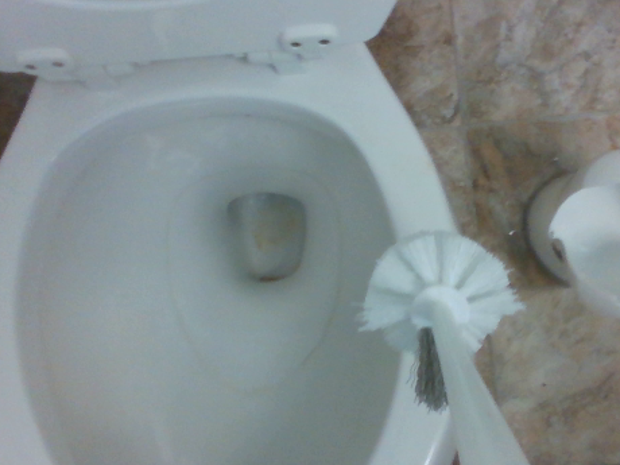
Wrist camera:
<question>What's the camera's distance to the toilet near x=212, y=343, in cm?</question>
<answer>76.3 centimetres</answer>
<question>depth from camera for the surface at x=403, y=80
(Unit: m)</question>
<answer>0.981 metres</answer>
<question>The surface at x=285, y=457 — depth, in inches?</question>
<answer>25.8 inches</answer>
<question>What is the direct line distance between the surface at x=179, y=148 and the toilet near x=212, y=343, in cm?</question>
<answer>18.7 centimetres</answer>
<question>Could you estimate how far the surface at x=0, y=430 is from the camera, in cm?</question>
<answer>59.0 centimetres</answer>
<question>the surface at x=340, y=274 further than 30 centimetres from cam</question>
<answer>Yes</answer>
